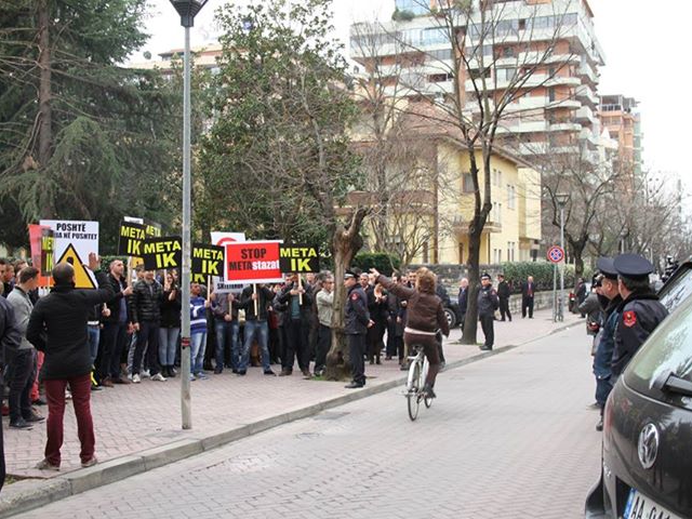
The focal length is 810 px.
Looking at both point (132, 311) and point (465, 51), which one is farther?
point (465, 51)

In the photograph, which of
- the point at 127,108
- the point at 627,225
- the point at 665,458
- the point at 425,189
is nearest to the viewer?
the point at 665,458

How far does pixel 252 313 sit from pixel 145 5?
18.6 m

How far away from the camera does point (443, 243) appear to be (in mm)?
47986

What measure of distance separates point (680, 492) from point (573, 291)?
46.1 meters

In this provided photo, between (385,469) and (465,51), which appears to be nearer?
(385,469)

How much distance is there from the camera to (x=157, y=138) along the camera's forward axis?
29572mm

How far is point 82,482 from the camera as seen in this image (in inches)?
292

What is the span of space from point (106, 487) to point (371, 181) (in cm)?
2469

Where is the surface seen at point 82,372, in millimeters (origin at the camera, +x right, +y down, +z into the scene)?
(-2443, 1049, 7539)

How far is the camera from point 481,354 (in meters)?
20.8

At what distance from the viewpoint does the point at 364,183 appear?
3100cm

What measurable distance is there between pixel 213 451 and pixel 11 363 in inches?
112

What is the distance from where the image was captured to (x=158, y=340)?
14394mm

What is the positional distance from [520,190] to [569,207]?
14.5m

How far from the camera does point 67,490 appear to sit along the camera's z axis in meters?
7.22

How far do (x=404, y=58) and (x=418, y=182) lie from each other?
510cm

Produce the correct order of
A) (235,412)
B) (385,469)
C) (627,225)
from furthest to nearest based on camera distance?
(627,225), (235,412), (385,469)

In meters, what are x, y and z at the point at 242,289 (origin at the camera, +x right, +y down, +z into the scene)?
(-1.98, 0.57, 15.56)

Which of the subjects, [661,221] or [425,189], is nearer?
[425,189]

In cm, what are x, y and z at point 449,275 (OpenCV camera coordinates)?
(490, 74, 3837)

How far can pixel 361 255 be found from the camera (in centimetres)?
3375

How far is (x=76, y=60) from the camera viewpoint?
25.8 metres
